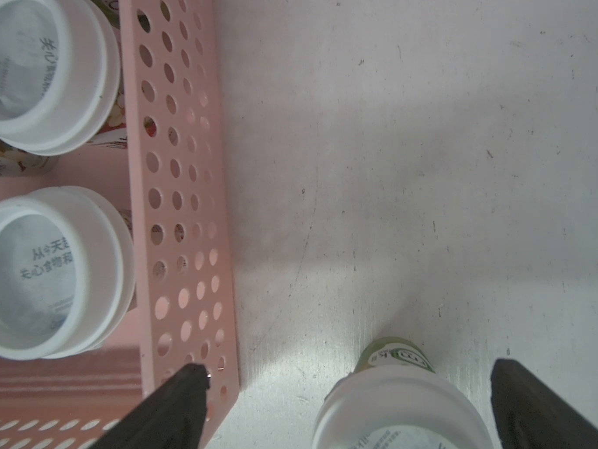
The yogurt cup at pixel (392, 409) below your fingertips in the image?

Yes.

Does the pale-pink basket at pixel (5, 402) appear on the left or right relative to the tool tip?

Going by the photo, left.

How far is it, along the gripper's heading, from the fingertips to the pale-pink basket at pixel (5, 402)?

Approximately 6.2 cm.

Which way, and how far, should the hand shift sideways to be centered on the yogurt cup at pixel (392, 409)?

Close to 1.6 cm to the right.

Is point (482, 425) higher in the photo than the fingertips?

No.

